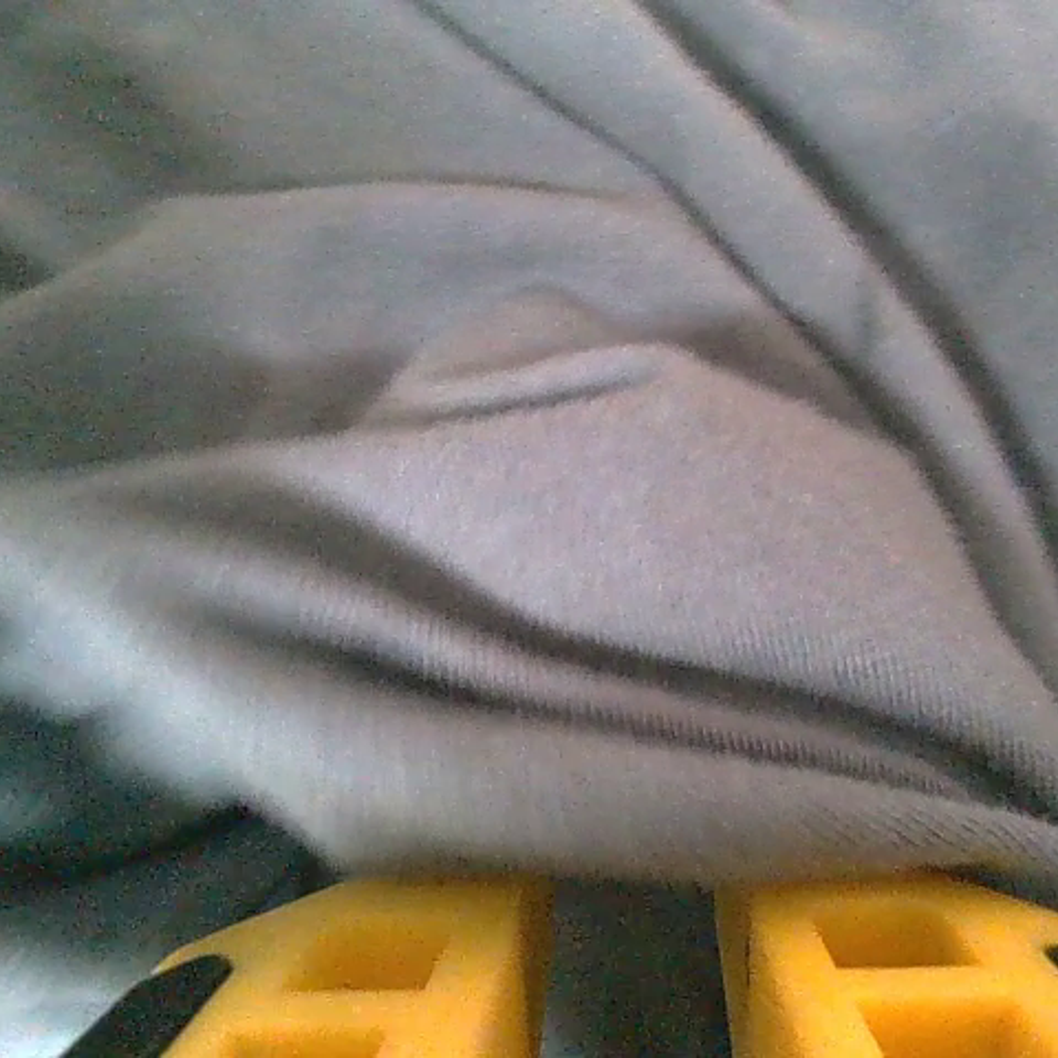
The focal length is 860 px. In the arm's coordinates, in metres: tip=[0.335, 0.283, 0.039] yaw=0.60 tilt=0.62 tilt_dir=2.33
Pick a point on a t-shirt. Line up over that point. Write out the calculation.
T-shirt: at (684, 508)
Where the gripper would land: (634, 856)
Error right in the image ≈ 0.007 m
Error up in the image ≈ 0.035 m
Image right, in the arm's axes = (cos(yaw), sin(yaw)) = (cos(0.60), sin(0.60)) = (0.825, 0.565)
Image up, in the arm's axes = (-sin(yaw), cos(yaw)) = (-0.565, 0.825)
Move = error right · image right + error up · image up = 0.007 · (0.825, 0.565) + 0.035 · (-0.565, 0.825) = (-0.014, 0.033) m
Target = tip + move = (0.335, 0.283) + (-0.014, 0.033) = (0.321, 0.316) m
Distance to move = √((-0.014)² + 0.033²) = 0.036 m
Lined up already (within 0.02 m)? 0.036 ≥ 0.02, so no
